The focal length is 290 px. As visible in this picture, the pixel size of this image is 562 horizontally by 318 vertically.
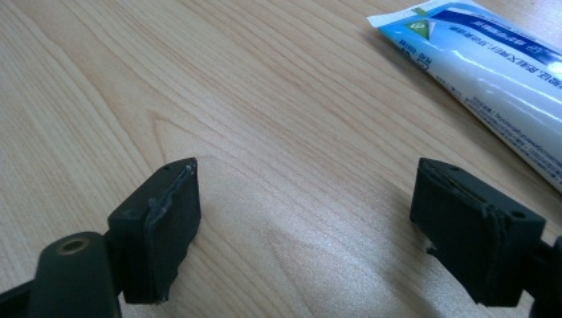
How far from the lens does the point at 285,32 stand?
6.00 inches

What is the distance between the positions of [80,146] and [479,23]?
180 millimetres

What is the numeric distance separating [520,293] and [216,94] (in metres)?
0.122

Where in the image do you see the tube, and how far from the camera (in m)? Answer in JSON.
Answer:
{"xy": [489, 60], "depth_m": 0.112}

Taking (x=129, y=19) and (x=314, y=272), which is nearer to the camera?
(x=314, y=272)

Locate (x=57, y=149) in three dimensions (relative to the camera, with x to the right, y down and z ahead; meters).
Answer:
(-0.092, -0.004, 0.118)

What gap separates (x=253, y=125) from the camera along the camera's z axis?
0.123m

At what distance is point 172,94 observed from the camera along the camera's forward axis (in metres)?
0.132

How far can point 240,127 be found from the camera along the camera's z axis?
0.403 feet

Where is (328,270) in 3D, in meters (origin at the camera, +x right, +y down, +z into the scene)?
(0.016, 0.037, 0.095)

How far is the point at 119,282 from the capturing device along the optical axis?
0.062 metres

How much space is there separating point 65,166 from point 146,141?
1.27 inches

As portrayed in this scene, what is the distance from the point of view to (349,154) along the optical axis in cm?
11.6

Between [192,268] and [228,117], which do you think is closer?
[192,268]

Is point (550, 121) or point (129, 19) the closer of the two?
point (550, 121)

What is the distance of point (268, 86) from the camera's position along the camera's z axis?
13.4cm

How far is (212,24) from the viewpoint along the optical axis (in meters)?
0.156

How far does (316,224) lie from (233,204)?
0.101 ft
